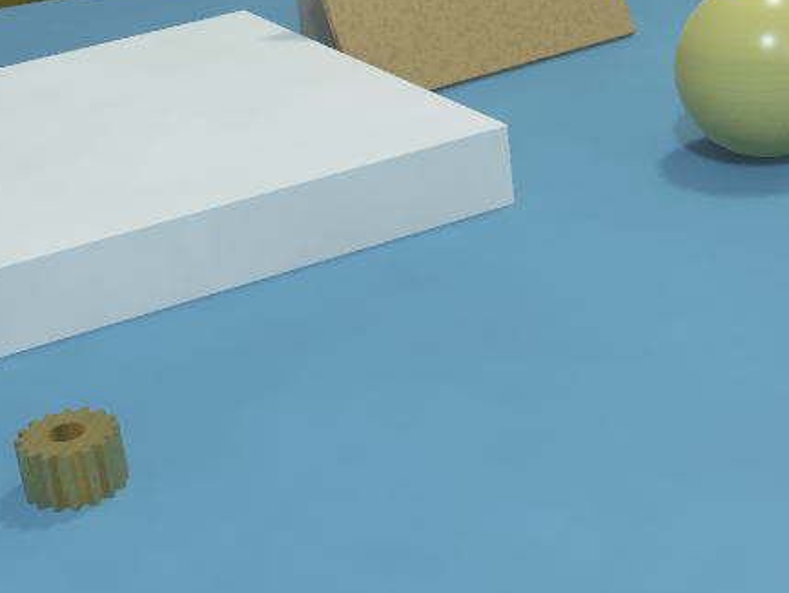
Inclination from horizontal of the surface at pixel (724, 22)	47 degrees
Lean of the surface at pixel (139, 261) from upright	0 degrees
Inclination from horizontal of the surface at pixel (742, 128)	65 degrees
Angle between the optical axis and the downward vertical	66 degrees
